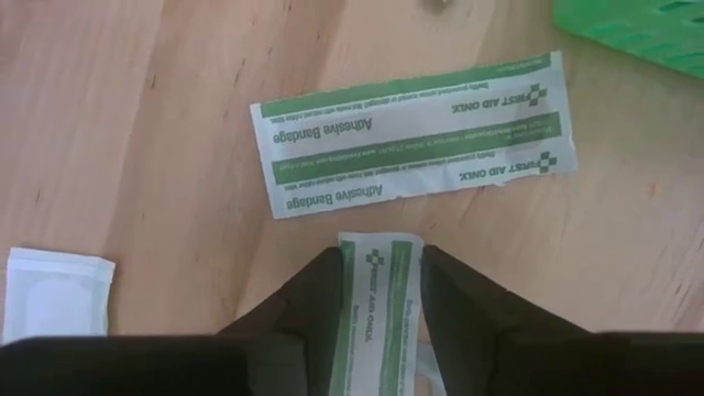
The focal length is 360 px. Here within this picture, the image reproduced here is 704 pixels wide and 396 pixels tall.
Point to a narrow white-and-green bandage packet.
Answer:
[378,274]

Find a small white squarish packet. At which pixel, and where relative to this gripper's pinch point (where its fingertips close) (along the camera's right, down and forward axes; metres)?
[55, 292], offset (-0.106, 0.011, 0.006)

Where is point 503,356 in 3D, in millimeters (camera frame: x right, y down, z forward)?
(26, 27, 60)

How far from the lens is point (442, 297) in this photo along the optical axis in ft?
0.281

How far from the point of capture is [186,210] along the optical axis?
4.41 inches

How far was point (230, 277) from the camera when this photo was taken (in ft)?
0.375

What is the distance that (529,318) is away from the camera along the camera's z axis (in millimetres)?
64

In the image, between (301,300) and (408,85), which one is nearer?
(301,300)

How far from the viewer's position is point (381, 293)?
10.8cm

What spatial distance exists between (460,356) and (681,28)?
0.321 feet

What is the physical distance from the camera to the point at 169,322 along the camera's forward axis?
0.116 m

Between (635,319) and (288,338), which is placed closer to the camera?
(288,338)

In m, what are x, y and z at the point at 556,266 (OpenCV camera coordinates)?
(0.063, 0.020, 0.109)

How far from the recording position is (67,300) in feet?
0.377

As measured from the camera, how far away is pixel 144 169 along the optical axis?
11.1 cm

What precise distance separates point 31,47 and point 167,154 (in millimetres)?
51

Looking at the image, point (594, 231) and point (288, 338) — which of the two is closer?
point (288, 338)
